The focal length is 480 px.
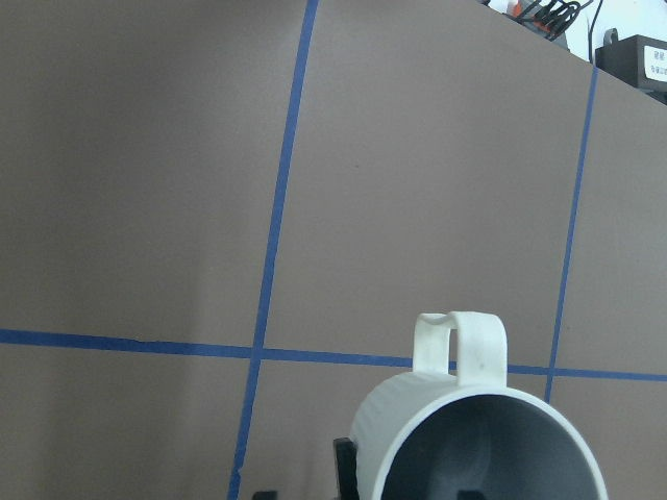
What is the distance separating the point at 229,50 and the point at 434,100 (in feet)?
0.713

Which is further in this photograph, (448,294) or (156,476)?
(448,294)

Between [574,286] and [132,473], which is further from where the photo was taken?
[574,286]

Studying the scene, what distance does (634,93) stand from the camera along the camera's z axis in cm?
67.0

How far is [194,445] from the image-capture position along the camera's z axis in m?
0.401

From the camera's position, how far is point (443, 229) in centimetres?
51.9

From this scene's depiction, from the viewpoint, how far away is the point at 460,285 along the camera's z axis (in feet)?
1.748

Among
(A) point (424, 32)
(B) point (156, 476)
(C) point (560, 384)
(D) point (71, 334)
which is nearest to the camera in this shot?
(D) point (71, 334)

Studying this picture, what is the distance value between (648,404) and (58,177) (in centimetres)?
80.6

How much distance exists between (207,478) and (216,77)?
33.5 centimetres

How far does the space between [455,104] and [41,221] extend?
40.6 centimetres

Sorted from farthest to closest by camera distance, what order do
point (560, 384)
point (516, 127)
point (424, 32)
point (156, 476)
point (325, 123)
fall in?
point (560, 384)
point (516, 127)
point (424, 32)
point (325, 123)
point (156, 476)

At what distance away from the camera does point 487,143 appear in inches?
21.44

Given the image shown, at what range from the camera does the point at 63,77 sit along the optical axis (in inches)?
13.76

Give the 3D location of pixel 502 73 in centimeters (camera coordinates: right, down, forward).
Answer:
(19.2, -20.4, 55.2)

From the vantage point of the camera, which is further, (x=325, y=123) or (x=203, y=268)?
(x=325, y=123)

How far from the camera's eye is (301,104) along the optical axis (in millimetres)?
438

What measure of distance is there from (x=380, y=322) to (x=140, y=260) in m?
0.234

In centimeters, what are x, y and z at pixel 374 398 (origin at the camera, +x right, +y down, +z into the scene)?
(2.0, 7.1, 23.7)

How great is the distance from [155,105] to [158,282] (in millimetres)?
139

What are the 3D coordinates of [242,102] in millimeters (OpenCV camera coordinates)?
(-78, -128, 412)

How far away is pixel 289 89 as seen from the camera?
1.415ft

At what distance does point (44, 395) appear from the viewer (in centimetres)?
34.9
